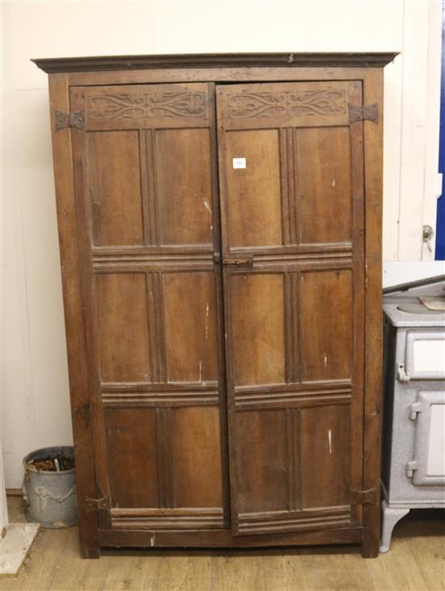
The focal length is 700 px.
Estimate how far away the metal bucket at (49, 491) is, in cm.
309.8
